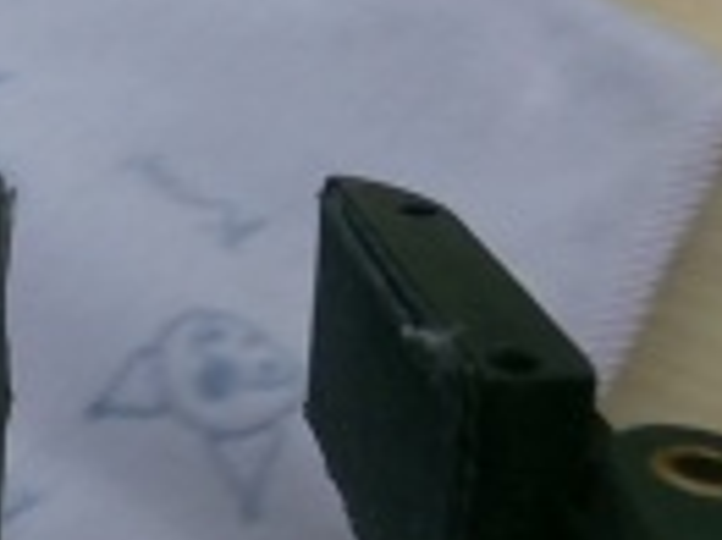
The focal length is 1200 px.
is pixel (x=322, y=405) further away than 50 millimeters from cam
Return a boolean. True
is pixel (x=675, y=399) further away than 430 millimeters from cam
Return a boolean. False
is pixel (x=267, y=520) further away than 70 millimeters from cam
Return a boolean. True
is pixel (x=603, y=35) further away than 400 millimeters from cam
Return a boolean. False
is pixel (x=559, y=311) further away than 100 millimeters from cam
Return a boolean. True
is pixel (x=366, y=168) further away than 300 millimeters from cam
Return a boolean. False
